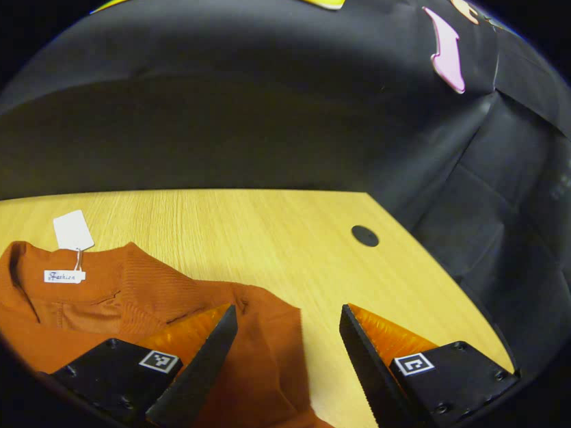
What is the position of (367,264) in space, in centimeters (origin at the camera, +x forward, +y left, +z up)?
(27.3, -11.0, -7.8)

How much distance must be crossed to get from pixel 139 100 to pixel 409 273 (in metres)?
0.44

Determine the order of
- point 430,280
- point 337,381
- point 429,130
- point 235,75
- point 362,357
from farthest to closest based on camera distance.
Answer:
1. point 429,130
2. point 430,280
3. point 235,75
4. point 337,381
5. point 362,357

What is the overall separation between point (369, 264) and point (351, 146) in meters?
0.22

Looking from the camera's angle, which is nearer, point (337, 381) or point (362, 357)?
point (362, 357)

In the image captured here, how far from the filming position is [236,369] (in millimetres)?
123

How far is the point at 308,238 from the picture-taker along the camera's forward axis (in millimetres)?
290

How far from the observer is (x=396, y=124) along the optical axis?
1.097ft

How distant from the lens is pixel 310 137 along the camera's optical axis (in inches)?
11.78

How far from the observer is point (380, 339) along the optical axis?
85mm

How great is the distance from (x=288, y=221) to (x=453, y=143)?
0.53 metres

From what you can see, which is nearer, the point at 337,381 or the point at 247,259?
the point at 337,381

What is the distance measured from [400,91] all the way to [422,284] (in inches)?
13.99

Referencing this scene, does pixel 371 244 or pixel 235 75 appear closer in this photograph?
pixel 235 75

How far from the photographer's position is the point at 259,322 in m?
0.17

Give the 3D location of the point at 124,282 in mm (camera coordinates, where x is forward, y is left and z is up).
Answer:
(147, 144, -66)

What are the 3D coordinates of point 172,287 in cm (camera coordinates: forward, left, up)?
(16.6, 10.1, -7.3)

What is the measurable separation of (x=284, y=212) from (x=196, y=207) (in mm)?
127

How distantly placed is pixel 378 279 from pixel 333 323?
0.10 m

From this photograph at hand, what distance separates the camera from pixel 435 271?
30.0 cm

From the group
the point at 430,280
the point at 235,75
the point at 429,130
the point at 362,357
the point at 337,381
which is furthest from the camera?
the point at 429,130

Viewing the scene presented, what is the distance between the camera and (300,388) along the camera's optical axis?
122mm

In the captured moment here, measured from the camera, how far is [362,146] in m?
0.35
